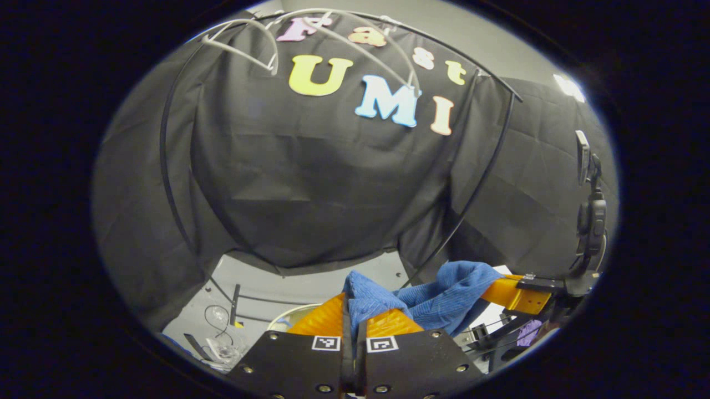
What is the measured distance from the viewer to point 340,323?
0.285ft

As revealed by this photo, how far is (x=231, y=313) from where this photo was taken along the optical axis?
0.533 meters

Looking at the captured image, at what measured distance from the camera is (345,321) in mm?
89

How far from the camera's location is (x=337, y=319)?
3.60 inches

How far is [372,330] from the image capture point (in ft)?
0.263

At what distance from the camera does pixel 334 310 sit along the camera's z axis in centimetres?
10.3

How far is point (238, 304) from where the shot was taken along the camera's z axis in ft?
1.997
